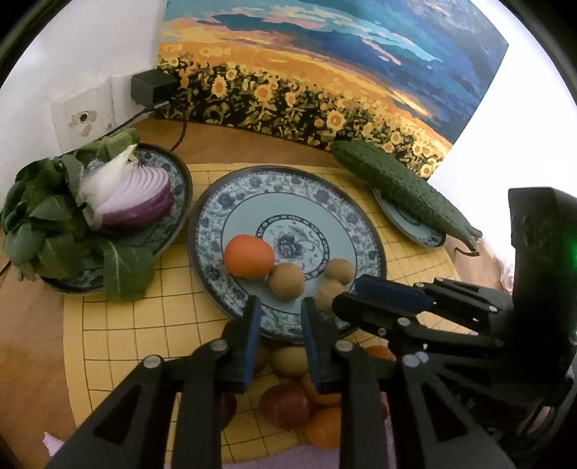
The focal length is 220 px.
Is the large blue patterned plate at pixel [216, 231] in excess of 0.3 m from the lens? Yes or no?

No

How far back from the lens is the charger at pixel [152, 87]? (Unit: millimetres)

183 mm

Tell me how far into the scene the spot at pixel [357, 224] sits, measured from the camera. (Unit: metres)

0.220 m

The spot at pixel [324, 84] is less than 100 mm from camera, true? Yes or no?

No

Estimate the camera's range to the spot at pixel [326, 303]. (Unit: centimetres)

15.4 cm

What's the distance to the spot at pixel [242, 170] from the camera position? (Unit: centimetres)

20.7 cm

